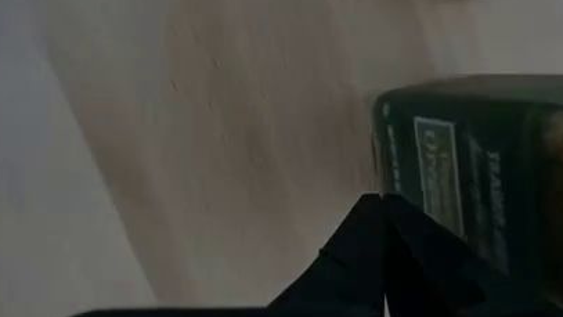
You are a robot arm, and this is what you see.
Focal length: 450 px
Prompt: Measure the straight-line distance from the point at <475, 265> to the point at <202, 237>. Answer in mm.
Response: 87 mm.

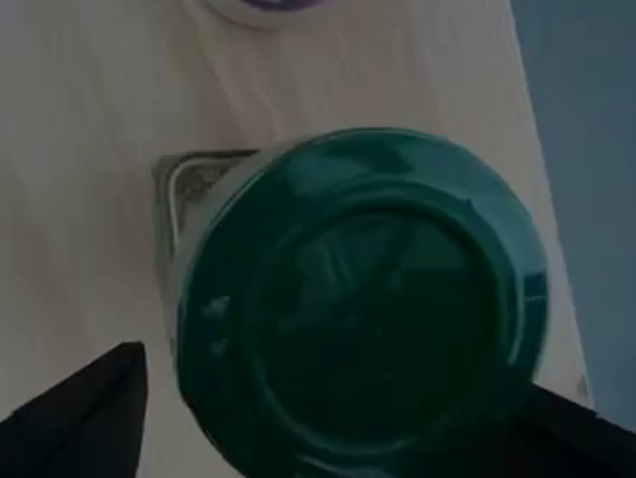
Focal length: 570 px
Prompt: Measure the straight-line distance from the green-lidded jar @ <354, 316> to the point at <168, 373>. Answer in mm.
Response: 113 mm.

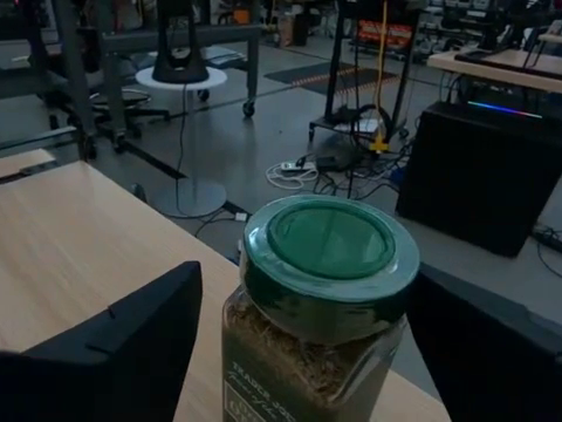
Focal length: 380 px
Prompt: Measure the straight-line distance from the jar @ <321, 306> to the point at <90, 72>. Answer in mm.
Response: 2669 mm.

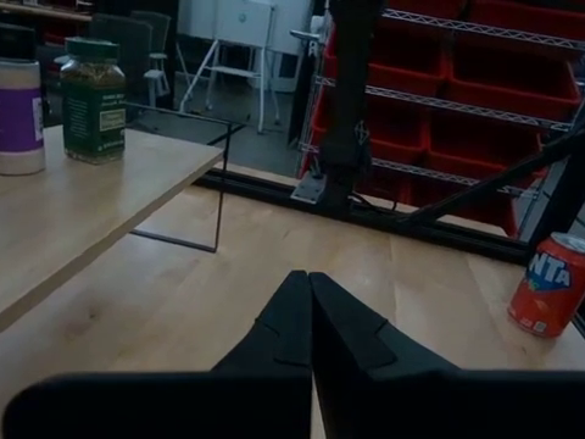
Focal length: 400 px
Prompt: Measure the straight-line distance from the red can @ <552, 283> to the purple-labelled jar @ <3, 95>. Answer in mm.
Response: 603 mm.

